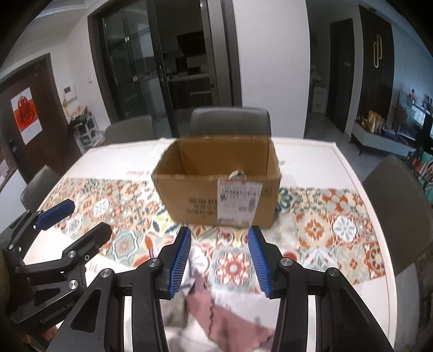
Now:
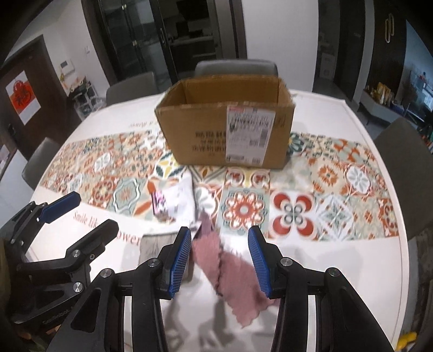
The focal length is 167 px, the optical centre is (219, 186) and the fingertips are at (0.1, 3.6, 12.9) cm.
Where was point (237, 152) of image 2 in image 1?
[228, 215]
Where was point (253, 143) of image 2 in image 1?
[242, 209]
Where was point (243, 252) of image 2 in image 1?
[232, 304]
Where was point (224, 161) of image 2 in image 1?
[215, 222]
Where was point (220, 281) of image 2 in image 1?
[211, 329]
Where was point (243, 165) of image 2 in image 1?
[233, 226]
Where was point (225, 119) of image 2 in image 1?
[216, 190]
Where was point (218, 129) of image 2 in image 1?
[210, 197]
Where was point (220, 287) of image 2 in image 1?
[212, 333]
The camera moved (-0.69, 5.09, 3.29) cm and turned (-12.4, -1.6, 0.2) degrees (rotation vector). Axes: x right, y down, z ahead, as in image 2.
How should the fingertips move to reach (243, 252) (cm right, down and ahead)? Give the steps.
In image 1: (232, 304)
Lens distortion: too large to triangulate
Depth by eye: about 25.4 cm
Right of the camera: about 3.9 cm
Down from the camera: about 10.7 cm
Offset = (right, down, depth) - fingertips = (3.9, 10.7, 25.4) - (0.1, 3.6, 12.9) = (3.8, 7.1, 12.5) cm
Would the fingertips close on that exact spot? no
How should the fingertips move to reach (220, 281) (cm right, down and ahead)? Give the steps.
In image 1: (211, 329)
Lens distortion: too large to triangulate
Depth by eye: about 21.5 cm
Right of the camera: about 0.2 cm
Down from the camera: about 13.8 cm
Offset = (right, down, depth) - fingertips = (0.2, 13.8, 21.5) - (0.1, 3.6, 12.9) = (0.1, 10.2, 8.6) cm
Would the fingertips close on that exact spot? no
